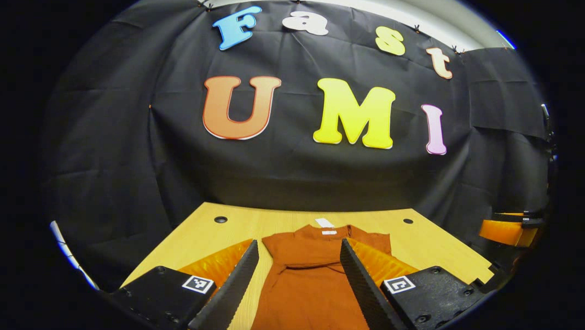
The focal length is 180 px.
**Question:** Which is nearer to us in this shot, the garment at (310, 291) or the desk at (201, 239)?
**Answer:** the garment

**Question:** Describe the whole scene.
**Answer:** A fisheye view shows a light wooden table with a reddish-brown garment laid on it, between the two jaws of a gripper. Behind the table hangs a black cloth decorated with large colourful letters. The edges of the picture are dark because of the round lens.

**Question:** Say the depth of point (366, 250). No need to be exact. Write numbers in words.
**Answer:** eleven centimetres

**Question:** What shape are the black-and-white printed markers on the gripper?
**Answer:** The printed markers on the gripper are square.

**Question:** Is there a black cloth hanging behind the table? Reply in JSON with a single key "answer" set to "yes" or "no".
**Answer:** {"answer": "yes"}

**Question:** Does point (348, 140) lie beyond 34 centimetres of the camera? Yes or no?
**Answer:** yes

